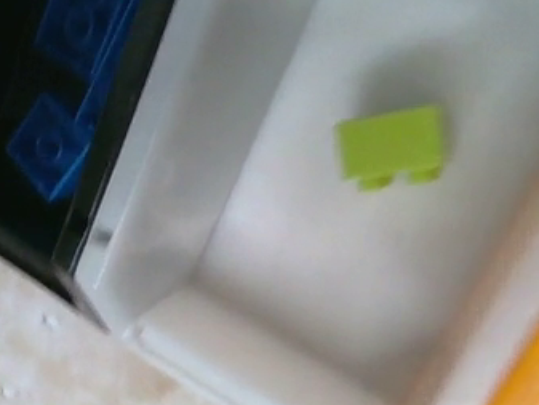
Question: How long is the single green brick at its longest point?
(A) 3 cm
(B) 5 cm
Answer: A

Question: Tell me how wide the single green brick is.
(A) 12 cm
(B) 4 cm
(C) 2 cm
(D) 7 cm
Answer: C

